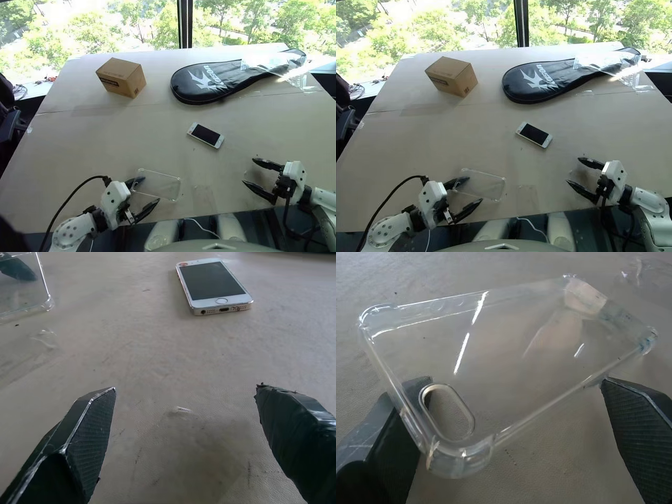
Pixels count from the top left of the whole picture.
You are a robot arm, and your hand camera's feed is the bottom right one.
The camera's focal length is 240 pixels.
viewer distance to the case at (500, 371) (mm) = 110
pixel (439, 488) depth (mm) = 76
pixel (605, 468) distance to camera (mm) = 88
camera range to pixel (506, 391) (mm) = 104
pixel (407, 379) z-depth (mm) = 96
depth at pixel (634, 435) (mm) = 78
